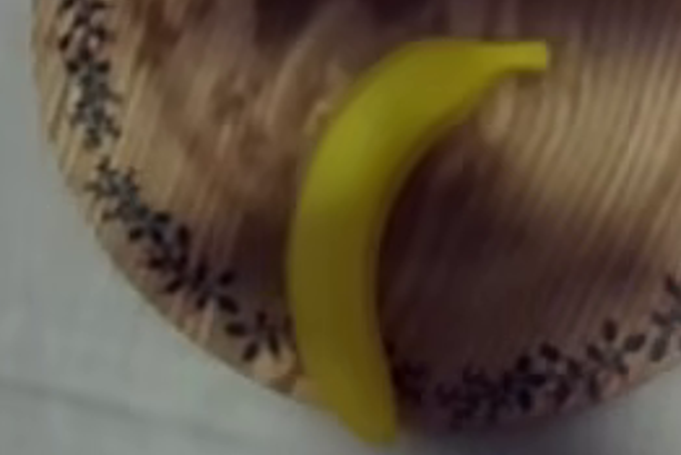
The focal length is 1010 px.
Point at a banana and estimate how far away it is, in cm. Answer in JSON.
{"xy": [414, 94], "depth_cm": 32.4}
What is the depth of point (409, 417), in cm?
36.0
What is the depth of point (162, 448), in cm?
39.4
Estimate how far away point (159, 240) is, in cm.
37.3
